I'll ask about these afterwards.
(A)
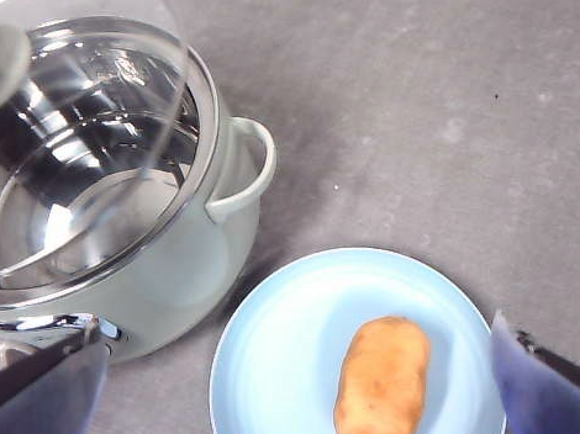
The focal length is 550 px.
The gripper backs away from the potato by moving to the left.
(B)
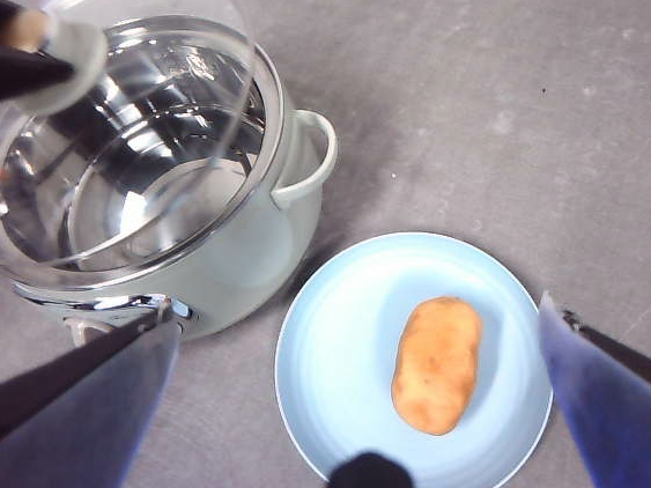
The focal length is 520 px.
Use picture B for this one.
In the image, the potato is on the right.
